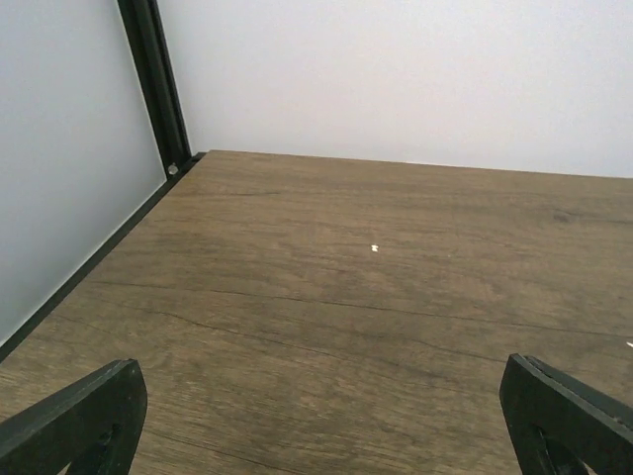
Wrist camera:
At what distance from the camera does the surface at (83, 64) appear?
35.9 centimetres

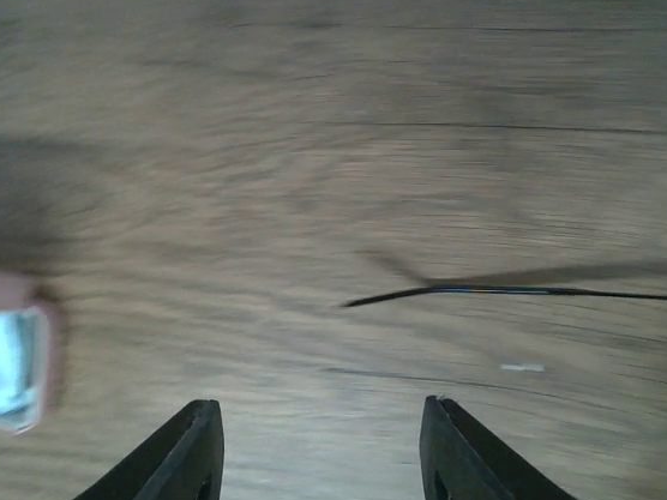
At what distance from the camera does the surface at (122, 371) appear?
23.5 centimetres

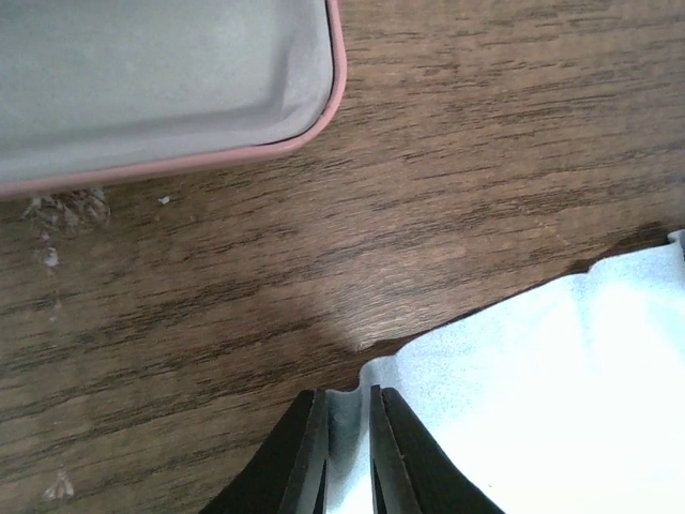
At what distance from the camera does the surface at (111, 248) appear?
8.2 centimetres

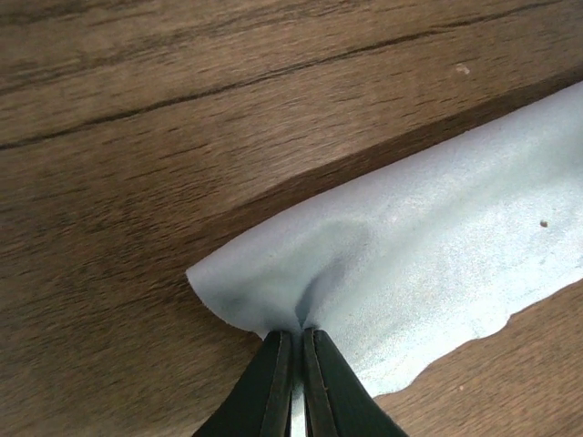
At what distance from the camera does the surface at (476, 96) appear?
9.6 centimetres

